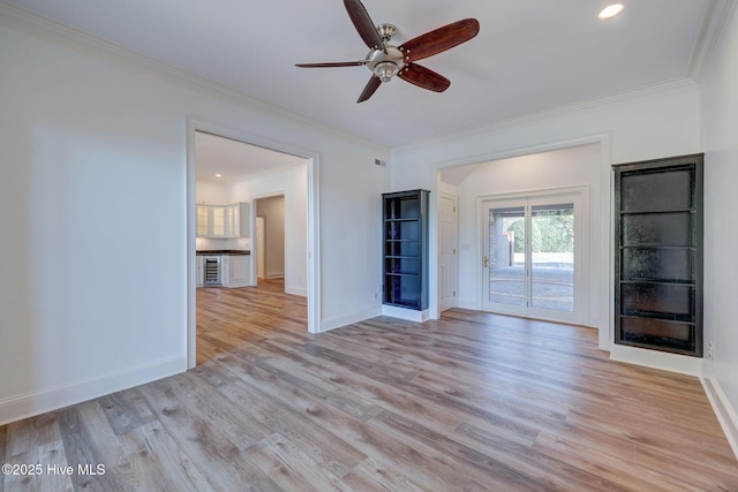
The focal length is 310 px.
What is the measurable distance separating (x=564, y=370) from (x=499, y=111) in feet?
9.73

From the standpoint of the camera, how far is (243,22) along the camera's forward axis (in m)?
2.25

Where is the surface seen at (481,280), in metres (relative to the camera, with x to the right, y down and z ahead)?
(2.03, 0.62, 5.60)

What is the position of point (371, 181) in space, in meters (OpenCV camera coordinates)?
(0.05, -1.06, 5.12)

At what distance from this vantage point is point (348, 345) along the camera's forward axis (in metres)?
3.76

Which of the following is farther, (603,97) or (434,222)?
(434,222)

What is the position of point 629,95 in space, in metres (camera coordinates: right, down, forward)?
(2.75, -1.60, 3.29)

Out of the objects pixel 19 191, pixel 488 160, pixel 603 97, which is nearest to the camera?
pixel 19 191

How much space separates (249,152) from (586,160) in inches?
224

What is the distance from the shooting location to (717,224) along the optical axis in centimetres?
239

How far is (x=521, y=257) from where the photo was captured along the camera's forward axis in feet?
17.3

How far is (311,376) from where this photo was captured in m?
2.88

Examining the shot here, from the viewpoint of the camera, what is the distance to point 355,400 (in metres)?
2.45

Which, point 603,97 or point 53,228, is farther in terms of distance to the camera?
point 603,97

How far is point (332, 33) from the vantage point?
2381 mm

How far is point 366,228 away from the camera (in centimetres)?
502

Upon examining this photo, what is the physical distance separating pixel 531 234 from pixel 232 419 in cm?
490

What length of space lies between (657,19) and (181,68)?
3842 mm

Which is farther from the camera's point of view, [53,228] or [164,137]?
[164,137]

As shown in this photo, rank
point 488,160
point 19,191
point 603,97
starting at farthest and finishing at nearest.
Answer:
point 488,160
point 603,97
point 19,191

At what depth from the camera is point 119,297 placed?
2615 mm

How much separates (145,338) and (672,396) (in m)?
4.45

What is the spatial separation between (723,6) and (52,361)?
5.27 metres
